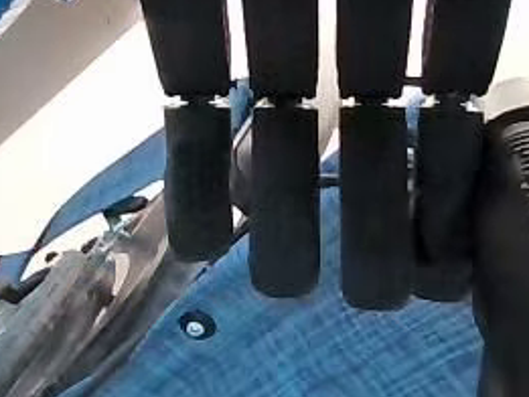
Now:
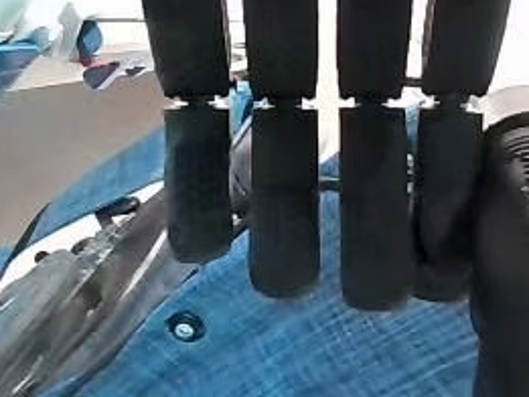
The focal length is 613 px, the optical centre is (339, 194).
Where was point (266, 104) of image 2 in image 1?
on the gripper
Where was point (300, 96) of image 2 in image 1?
on the gripper
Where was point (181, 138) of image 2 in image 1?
on the gripper
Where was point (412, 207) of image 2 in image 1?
moved
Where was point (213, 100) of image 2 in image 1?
on the gripper
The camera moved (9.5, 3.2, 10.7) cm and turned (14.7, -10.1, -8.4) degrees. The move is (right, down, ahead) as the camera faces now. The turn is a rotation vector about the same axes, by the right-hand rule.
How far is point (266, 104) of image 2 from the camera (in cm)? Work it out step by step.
Same point in image 1: it moves with the camera, so can't triangulate
Depth by eye ≈ 11.6 cm
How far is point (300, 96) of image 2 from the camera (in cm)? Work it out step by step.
Same point in image 1: it moves with the camera, so can't triangulate
Depth by eye ≈ 11.7 cm
